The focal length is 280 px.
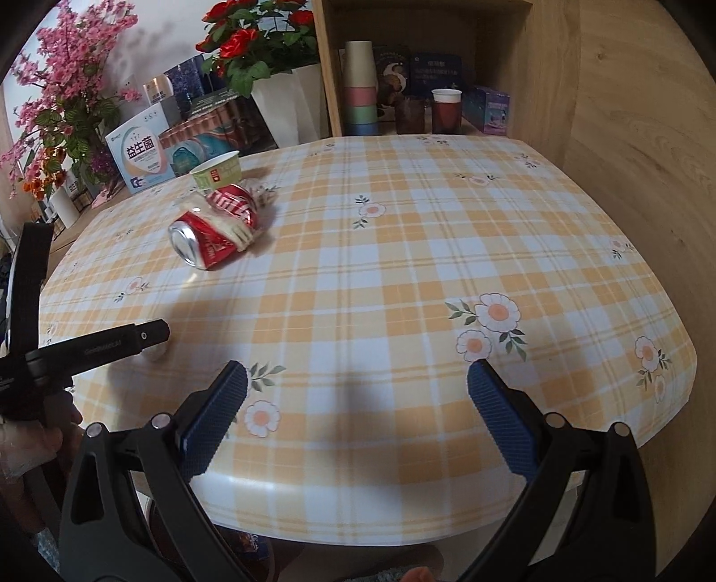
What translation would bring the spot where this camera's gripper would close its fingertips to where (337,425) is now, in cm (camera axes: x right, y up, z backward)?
(-1.4, -5.0, -2.7)

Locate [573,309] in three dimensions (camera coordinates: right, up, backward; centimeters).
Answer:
(18.9, -2.0, -18.9)

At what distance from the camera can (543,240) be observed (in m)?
0.249

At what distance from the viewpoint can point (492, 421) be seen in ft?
0.267

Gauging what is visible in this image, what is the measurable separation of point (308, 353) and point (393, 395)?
6.7 cm

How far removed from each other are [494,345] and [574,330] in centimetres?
8.1

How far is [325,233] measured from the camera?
28.5 cm

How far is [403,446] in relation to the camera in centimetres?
14.4

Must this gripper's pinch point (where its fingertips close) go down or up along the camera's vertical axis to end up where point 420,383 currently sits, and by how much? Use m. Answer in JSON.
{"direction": "down", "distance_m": 0.027}

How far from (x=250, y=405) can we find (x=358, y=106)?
55.5 centimetres

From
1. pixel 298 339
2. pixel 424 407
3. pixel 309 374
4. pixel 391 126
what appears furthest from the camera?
pixel 391 126

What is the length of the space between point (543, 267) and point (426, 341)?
0.147 metres

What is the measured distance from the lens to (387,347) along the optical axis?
0.625 ft

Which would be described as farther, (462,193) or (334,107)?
(334,107)

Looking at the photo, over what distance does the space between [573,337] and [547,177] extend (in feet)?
1.037

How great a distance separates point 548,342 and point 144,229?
0.579 m

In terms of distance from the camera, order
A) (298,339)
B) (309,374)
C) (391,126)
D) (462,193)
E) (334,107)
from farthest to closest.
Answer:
(391,126) → (334,107) → (462,193) → (298,339) → (309,374)

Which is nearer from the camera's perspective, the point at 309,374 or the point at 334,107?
the point at 309,374

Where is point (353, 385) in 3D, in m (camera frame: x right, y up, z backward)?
(-0.004, -0.065, -0.174)

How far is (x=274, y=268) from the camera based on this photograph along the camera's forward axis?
258 mm

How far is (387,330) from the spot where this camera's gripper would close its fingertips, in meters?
0.074

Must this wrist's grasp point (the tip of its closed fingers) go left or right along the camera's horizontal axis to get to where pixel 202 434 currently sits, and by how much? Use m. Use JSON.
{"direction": "left", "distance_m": 0.049}

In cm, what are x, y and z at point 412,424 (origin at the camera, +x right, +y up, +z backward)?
(3.3, -8.4, -15.3)

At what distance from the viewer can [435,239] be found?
26.2 centimetres

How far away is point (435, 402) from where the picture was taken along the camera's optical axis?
16.0cm

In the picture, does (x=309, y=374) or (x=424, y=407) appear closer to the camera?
(x=424, y=407)

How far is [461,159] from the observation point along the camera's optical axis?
0.394 m
